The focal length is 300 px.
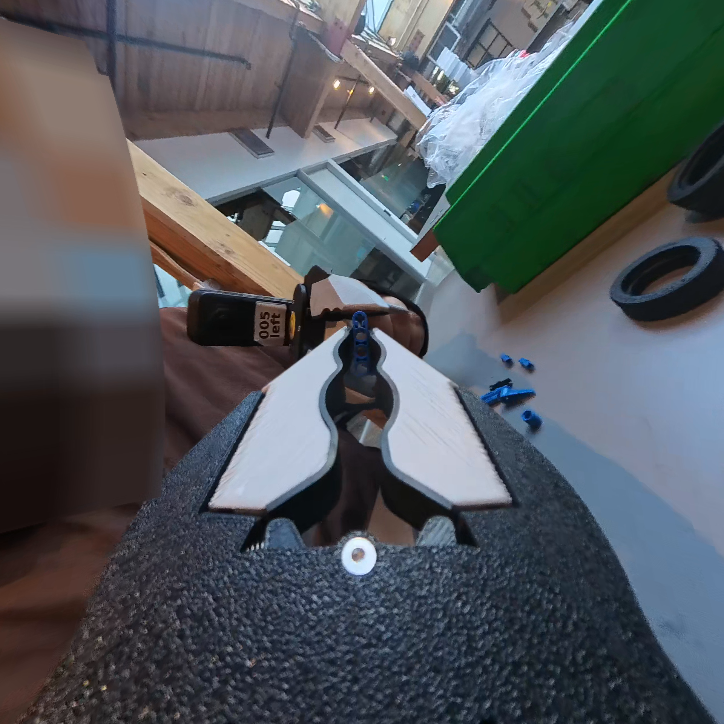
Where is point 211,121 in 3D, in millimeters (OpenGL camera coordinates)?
(-1762, 2818, -3561)

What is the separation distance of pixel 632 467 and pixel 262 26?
520.5 centimetres

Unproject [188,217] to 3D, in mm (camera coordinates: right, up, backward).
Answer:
(-464, 387, -813)

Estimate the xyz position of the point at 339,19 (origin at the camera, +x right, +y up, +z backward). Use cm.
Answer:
(-29.5, 442.5, -392.3)

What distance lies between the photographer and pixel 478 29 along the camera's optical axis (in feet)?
15.555

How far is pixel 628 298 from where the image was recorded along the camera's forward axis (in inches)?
6.17

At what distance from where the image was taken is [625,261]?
19.7cm

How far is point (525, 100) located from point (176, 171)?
11.576ft

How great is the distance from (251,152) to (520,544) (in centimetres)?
471.8

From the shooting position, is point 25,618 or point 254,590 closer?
point 254,590

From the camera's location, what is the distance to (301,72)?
432.8 centimetres

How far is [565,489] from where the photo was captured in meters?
0.067

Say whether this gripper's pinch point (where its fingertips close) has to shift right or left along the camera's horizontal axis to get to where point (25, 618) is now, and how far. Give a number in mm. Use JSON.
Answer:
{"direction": "left", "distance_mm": 224}

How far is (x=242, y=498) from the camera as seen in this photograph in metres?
0.065

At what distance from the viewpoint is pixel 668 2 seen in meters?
0.170

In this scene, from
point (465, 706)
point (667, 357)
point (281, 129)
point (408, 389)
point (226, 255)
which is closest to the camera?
point (465, 706)

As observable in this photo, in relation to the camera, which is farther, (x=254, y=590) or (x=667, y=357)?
(x=667, y=357)

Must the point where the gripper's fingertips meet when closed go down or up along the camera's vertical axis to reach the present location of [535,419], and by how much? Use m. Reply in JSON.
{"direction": "down", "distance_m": 0.046}

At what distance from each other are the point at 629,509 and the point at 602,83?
25.3 cm

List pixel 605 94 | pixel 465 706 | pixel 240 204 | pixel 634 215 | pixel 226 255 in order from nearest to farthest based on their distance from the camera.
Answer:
pixel 465 706 → pixel 605 94 → pixel 634 215 → pixel 226 255 → pixel 240 204

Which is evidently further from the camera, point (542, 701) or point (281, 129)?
point (281, 129)

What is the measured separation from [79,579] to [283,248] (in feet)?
14.355

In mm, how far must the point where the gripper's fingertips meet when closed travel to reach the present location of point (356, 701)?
128

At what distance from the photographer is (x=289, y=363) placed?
42.2 centimetres

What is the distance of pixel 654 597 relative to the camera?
0.094 metres

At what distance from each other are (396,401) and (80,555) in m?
0.295

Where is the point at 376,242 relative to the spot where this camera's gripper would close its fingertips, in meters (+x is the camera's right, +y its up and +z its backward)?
(0.219, 1.784, -4.423)
